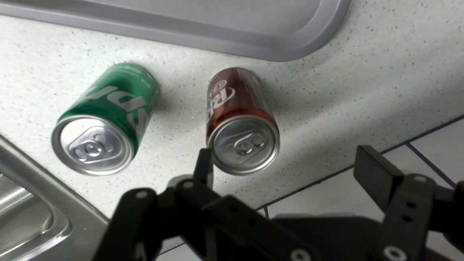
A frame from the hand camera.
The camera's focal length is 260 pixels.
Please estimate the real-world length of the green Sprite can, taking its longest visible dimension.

10.9 centimeters

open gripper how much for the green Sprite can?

5.7 centimeters

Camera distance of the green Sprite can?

18.0 centimeters

